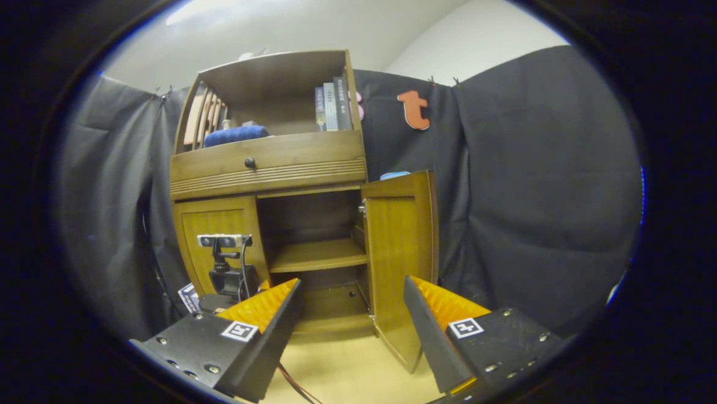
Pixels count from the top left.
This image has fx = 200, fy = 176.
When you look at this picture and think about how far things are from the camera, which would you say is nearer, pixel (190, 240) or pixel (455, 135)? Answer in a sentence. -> Of pixel (190, 240) and pixel (455, 135), the one in front from the camera's view is pixel (190, 240).
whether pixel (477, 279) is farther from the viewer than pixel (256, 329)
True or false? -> True
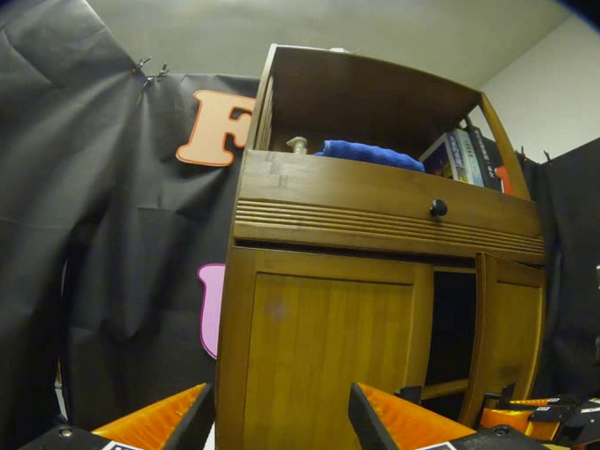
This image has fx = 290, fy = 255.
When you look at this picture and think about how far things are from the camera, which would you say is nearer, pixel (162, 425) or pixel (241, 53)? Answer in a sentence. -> Of pixel (162, 425) and pixel (241, 53), the one in front from the camera's view is pixel (162, 425).
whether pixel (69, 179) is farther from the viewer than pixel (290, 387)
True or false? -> True
